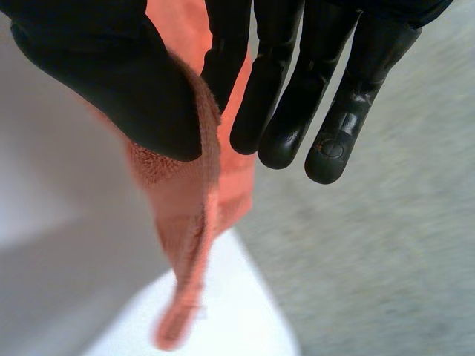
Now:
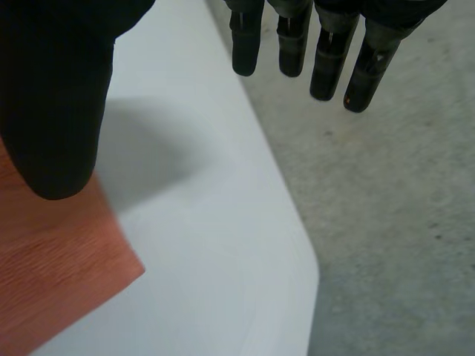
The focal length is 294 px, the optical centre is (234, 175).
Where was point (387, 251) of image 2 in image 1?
[353, 327]
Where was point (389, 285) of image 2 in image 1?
out of view
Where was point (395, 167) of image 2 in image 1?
[344, 255]
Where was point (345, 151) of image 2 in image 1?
[303, 245]
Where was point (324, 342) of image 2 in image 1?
out of view
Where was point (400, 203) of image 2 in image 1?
[354, 284]
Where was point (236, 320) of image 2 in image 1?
out of view
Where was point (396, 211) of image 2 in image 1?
[353, 291]
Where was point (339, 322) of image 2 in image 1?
out of view
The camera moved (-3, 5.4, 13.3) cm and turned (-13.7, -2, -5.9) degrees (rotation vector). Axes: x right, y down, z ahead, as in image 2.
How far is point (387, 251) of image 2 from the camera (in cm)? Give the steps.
Same point in image 1: (353, 327)
Lens distortion: small
Without the rotation = (353, 327) rotated by (13.7, 2, 5.9) degrees = (342, 258)
Shift in x = 342 - 387 = -45 px
Pixels from centre = 342 - 234 = 108 px
Depth = (focal length * move right - pixels from centre * move ahead) / shift = (294 * (-3) - 108 * 13.3) / (-45) = (-882 - 1436.4) / (-45) = -2318.4 / (-45) = 51.5 cm
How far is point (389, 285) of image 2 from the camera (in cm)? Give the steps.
Same point in image 1: out of view, so can't triangulate
Estimated depth: about 54.1 cm
